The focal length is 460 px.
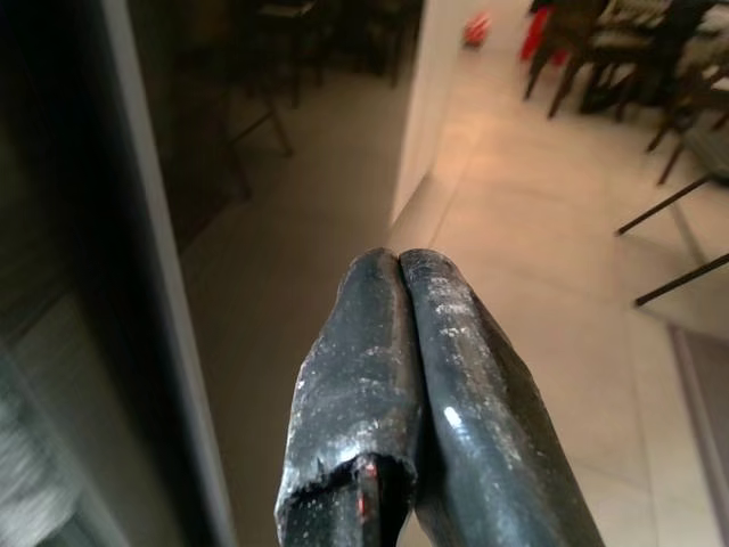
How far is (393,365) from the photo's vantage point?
0.06 m

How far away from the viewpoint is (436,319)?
0.221ft

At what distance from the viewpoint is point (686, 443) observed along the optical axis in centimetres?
89.0

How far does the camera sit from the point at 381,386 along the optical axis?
0.191 feet

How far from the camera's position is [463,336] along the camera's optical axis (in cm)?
6.4

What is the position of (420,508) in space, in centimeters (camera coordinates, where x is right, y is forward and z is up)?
(0.7, 6.0, -3.2)

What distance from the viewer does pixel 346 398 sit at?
58 millimetres

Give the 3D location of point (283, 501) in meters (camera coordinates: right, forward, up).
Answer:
(-0.011, 0.058, -0.030)

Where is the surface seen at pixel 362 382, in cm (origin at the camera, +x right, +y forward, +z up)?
(-0.1, 5.9, -1.5)

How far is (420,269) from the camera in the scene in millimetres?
80

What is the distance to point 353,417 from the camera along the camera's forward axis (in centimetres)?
5.6

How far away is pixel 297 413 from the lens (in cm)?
6.2
